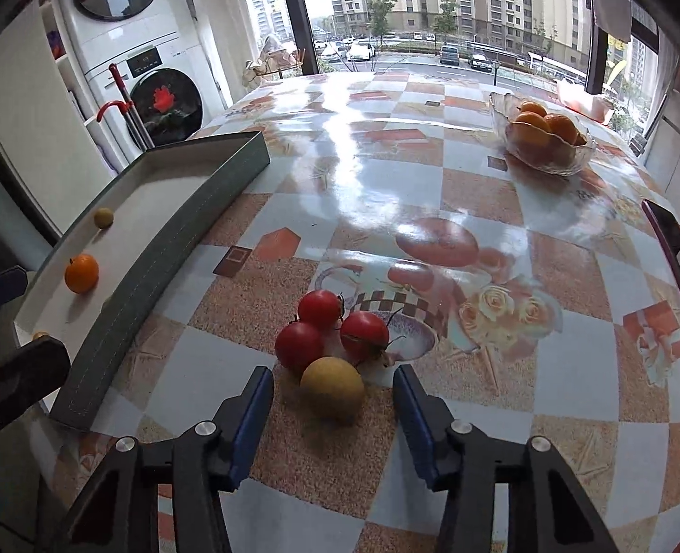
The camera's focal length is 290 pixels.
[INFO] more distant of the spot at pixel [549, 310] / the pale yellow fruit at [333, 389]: the spot at pixel [549, 310]
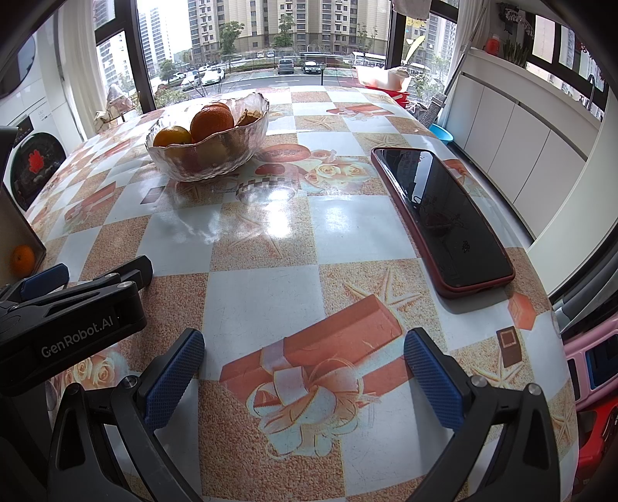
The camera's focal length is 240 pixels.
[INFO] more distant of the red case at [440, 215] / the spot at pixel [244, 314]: the red case at [440, 215]
